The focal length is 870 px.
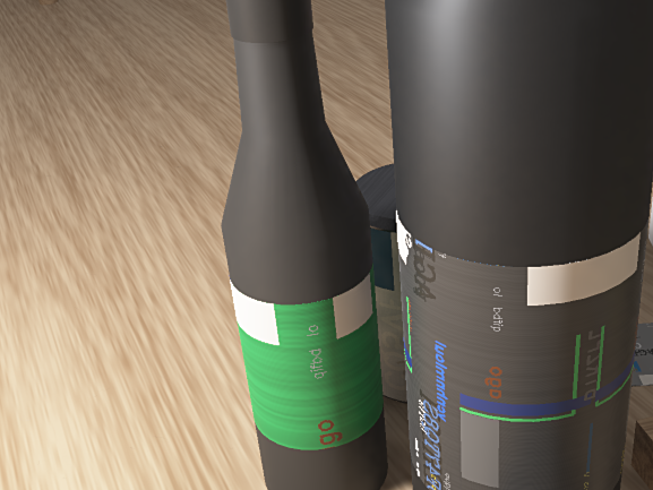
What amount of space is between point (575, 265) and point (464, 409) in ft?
0.232

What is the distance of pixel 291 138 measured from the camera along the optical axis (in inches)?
12.55

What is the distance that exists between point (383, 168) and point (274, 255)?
14.0 centimetres

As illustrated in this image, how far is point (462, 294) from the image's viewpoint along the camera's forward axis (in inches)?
11.23

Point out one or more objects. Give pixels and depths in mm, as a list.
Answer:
- bottle (300, 264): 328 mm

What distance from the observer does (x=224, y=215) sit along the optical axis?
34.5 cm

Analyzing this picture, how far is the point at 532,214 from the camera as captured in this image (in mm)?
262

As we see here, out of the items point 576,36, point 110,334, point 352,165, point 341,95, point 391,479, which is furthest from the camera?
point 341,95

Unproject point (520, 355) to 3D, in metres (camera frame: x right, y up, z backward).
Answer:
(0.065, -0.037, -0.288)

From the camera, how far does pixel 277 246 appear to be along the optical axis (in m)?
0.326

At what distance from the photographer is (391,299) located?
42.0 centimetres

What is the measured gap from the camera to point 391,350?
43.7 centimetres

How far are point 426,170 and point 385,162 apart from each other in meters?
0.450

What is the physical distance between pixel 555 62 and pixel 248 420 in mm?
280

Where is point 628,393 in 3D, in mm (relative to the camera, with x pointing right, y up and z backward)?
(113, -56, -323)

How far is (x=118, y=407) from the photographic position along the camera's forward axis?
18.70 inches

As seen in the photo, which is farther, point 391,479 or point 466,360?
point 391,479

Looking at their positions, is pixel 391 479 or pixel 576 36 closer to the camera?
pixel 576 36
